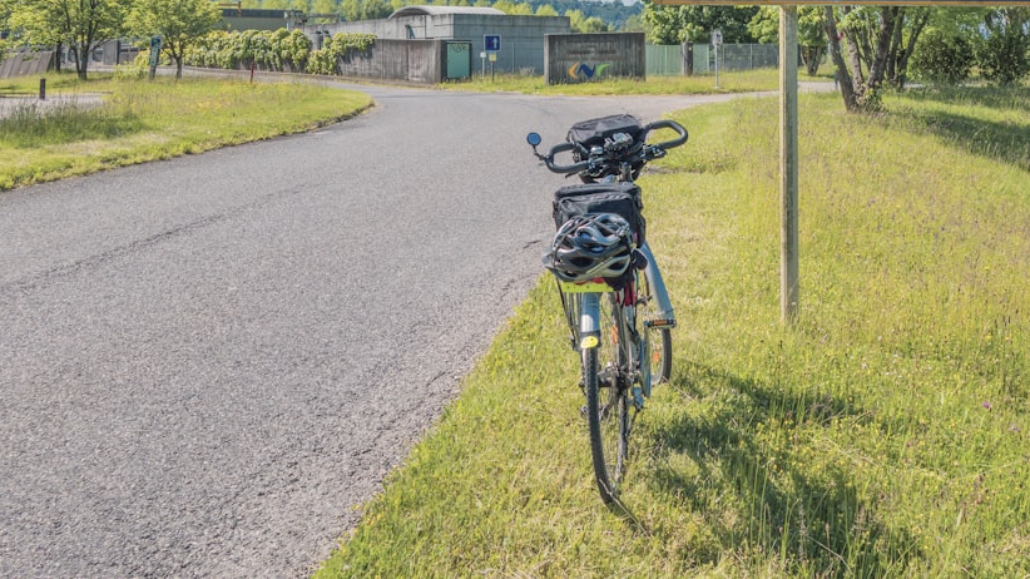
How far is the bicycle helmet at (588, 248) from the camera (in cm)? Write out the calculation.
Edges: (548, 249), (633, 249)
Physical size: about 29.9 cm
Apparent size = 633 - 548 = 85 px
Focal length: about 860 px
Depth = focal length * physical size / apparent size = 860 * 29.9 / 85 = 302.5 cm
